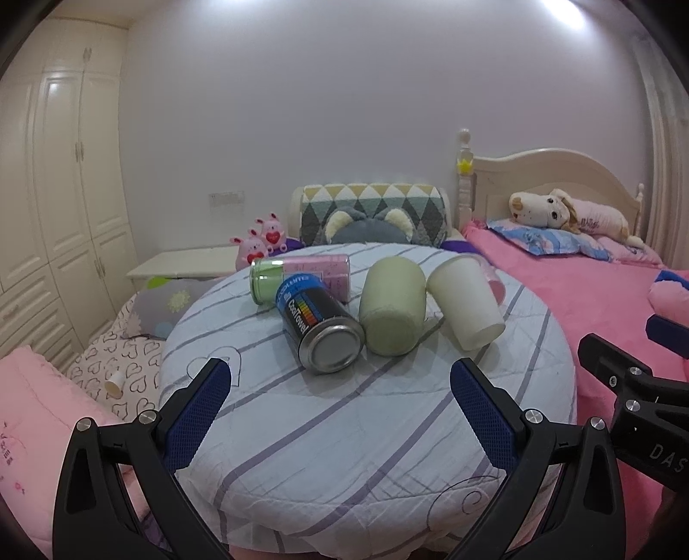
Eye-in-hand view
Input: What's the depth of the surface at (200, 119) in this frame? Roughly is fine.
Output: 114 centimeters.
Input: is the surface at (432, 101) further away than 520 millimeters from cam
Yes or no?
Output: yes
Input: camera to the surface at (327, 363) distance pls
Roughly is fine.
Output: 23 centimeters or so.
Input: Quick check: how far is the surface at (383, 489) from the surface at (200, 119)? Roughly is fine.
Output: Looks like 167 centimeters.
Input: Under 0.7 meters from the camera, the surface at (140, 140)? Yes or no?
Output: no
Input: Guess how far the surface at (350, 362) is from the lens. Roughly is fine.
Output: Its depth is about 24 centimeters.
